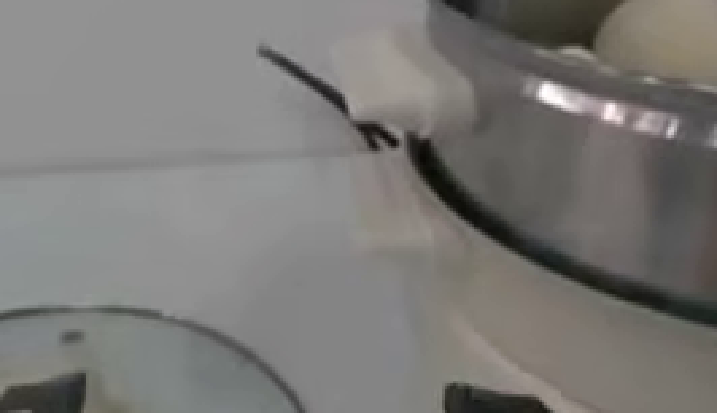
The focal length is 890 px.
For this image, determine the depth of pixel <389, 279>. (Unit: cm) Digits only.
55.8
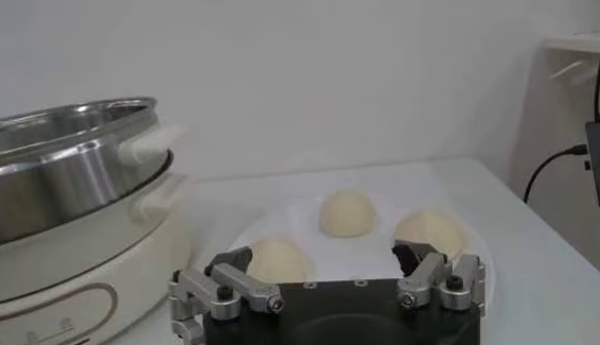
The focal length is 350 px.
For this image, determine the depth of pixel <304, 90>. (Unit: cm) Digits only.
66.6
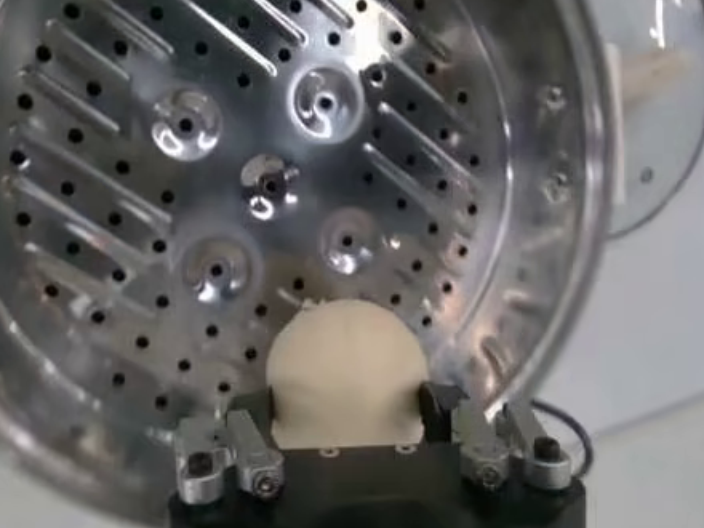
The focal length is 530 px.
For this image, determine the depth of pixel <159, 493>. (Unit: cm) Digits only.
20.2
